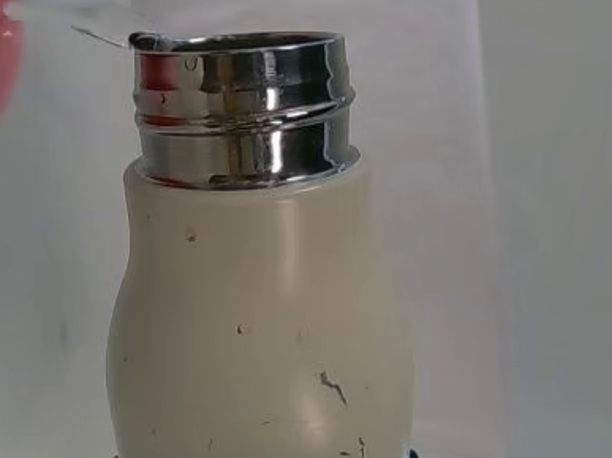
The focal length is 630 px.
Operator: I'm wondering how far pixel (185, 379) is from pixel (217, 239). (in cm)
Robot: roughly 2.9 centimeters
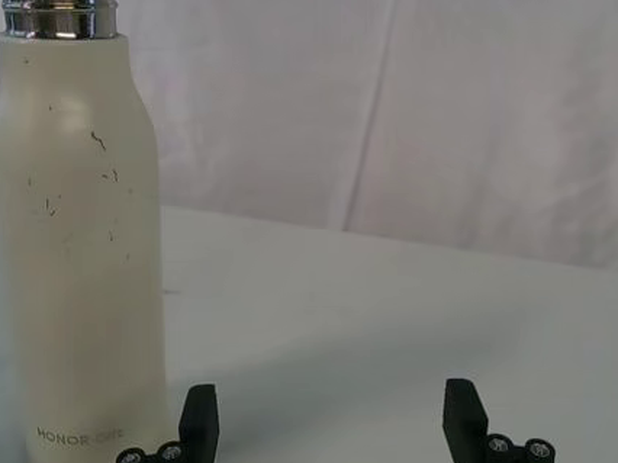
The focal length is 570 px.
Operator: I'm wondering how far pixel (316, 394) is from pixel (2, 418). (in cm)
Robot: roughly 17.3 centimeters
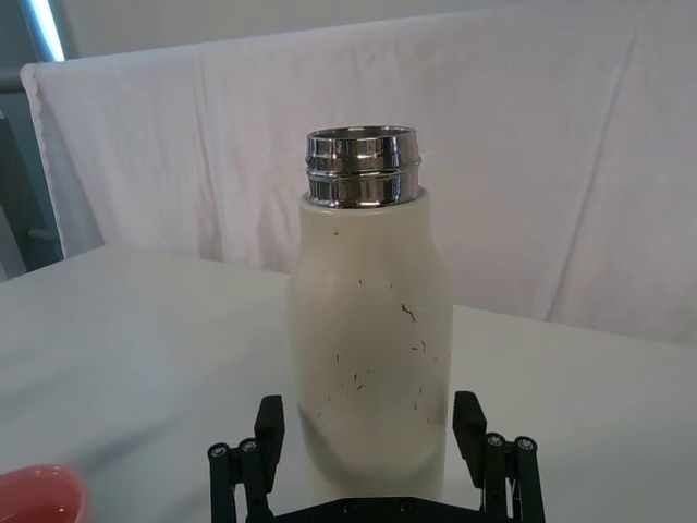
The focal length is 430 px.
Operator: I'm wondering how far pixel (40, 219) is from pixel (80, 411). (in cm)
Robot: roughly 87.2 centimeters
